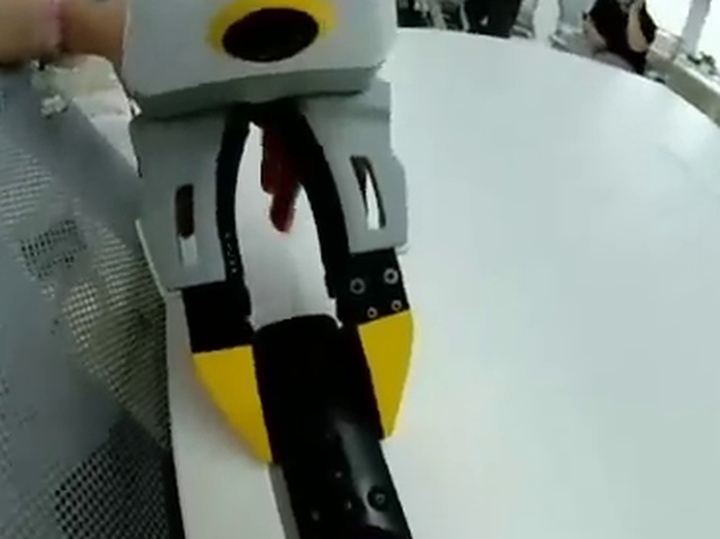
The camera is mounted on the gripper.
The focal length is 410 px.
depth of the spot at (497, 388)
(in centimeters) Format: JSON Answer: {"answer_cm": 17.1}
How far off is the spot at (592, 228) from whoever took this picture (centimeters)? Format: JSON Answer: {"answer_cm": 26.4}
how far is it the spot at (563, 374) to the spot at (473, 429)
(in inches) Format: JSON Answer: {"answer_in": 2.3}
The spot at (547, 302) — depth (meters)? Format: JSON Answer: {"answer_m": 0.209}
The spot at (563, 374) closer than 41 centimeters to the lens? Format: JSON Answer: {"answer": true}
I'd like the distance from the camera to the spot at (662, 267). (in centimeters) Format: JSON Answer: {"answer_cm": 24.5}
